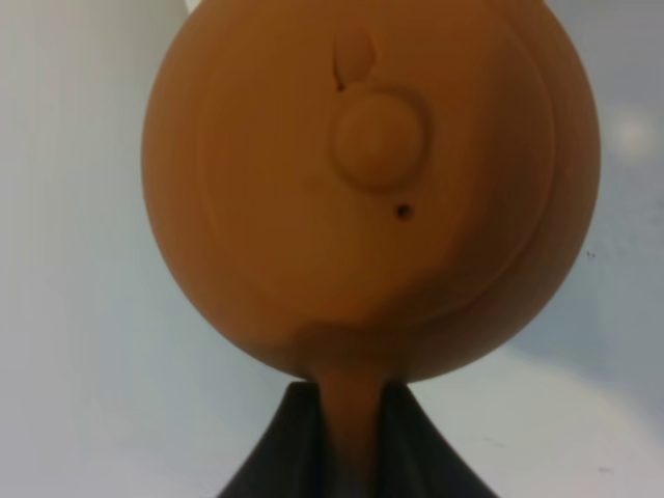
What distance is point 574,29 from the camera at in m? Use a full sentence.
The range from the camera to point 574,29 is 0.171 metres.
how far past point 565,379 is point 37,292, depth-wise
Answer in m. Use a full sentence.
Subtracting the depth of point 565,379 from that of point 37,292 gives 0.052 metres.
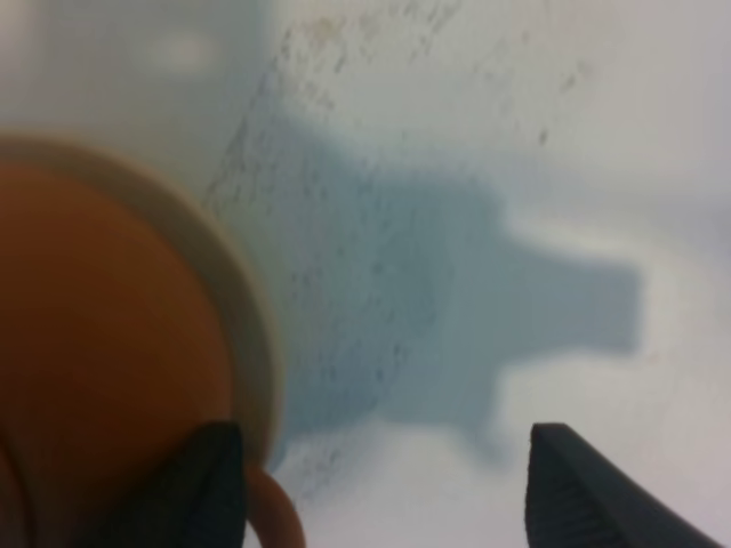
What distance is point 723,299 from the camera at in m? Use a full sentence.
The range from the camera to point 723,299 is 0.147 metres.
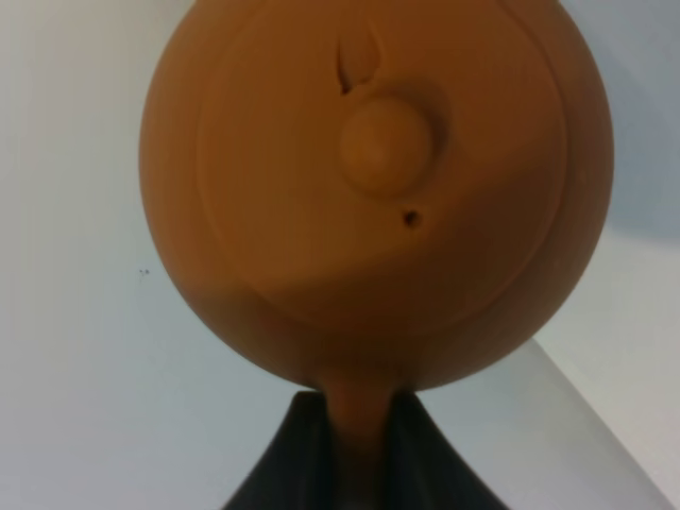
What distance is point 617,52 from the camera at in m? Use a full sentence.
The range from the camera to point 617,52 is 0.177 metres.
